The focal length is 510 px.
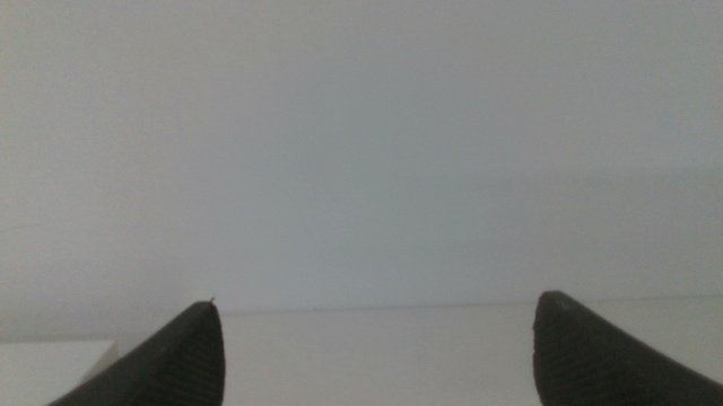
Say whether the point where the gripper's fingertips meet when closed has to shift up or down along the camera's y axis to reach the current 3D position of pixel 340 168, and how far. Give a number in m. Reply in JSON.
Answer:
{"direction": "up", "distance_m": 0.074}

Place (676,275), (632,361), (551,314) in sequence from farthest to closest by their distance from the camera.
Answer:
(676,275) → (551,314) → (632,361)

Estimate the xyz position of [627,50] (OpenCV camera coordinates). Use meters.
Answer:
(0.305, -0.183, 0.602)

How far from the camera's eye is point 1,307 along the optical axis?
654 millimetres

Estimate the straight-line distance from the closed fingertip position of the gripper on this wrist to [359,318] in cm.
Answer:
54.3

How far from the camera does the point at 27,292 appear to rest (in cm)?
65.0

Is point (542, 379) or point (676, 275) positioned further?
point (676, 275)

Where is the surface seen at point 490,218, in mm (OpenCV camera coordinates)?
(158, 16, 655)

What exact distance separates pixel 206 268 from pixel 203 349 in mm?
574

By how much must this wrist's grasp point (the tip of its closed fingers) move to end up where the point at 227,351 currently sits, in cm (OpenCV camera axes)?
(-16.1, 13.6, 46.0)

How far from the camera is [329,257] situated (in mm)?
656

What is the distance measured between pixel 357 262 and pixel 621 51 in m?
0.406

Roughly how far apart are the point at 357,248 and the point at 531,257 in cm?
22.8

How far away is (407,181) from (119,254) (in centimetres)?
37.1

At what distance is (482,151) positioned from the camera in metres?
0.631

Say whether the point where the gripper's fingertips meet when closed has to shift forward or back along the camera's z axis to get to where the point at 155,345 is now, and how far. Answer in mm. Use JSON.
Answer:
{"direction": "back", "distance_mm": 24}

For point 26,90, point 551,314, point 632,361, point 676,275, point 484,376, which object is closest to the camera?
point 632,361

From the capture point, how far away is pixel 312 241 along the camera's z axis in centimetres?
64.8

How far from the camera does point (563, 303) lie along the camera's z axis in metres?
0.106

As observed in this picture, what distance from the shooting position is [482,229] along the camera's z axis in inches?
25.92

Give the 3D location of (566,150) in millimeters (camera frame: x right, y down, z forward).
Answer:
(246, -68, 634)

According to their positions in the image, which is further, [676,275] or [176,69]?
[676,275]

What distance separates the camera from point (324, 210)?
0.638m

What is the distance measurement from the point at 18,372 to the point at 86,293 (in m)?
0.126

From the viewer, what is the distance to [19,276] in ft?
2.112

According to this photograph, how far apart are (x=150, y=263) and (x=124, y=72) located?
233 mm

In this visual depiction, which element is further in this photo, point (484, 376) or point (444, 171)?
point (444, 171)
